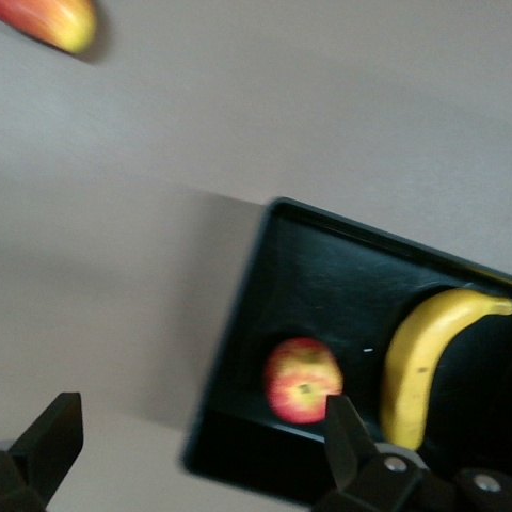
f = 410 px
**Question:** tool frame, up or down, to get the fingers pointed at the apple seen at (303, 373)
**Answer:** down

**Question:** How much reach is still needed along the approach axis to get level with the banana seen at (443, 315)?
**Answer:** around 0.225 m

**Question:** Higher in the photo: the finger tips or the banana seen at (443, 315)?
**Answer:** the banana seen at (443, 315)

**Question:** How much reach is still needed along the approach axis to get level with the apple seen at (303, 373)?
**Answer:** around 0.198 m

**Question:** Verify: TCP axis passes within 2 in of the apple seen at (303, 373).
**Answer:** no

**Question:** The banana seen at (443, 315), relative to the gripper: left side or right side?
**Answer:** right

